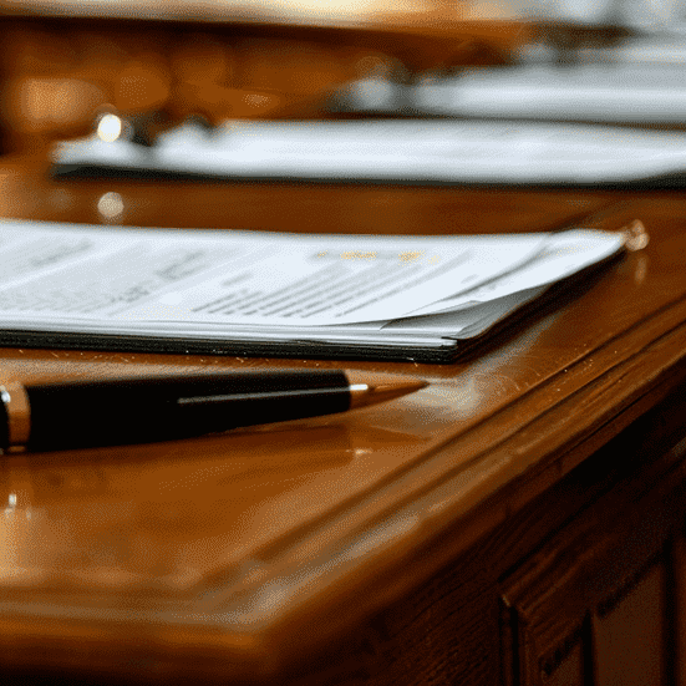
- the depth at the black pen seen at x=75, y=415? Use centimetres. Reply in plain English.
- The distance between the lens and the black pen seen at x=75, y=415 is 49.6 centimetres.
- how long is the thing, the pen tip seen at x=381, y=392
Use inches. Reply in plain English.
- Judging from the image, the pen tip seen at x=381, y=392 is about 0.7 inches long.
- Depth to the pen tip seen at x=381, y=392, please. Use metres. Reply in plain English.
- The camera is separated from the pen tip seen at x=381, y=392 by 0.520 metres.
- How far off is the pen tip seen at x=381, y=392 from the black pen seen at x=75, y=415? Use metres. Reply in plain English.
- Between the black pen seen at x=75, y=415 and the pen tip seen at x=381, y=392, the distance is 0.070 metres.
